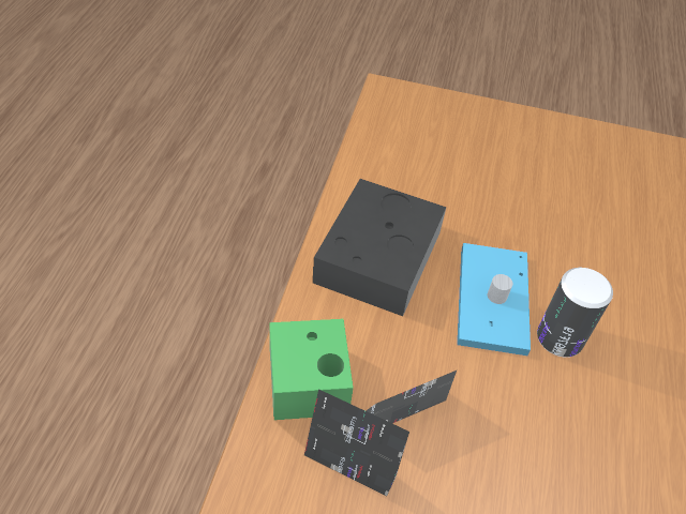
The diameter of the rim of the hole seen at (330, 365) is 1.3 inches.
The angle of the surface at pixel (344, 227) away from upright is 90 degrees.
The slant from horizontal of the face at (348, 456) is 76 degrees.
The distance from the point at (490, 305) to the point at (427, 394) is 7.7 inches.
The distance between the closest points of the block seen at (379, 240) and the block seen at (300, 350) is 3.4 inches.
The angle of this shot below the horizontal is 50 degrees.
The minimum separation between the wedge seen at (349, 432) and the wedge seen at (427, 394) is 1.4 inches.
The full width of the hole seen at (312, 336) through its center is 0.5 inches.
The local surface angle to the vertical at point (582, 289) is 90 degrees.
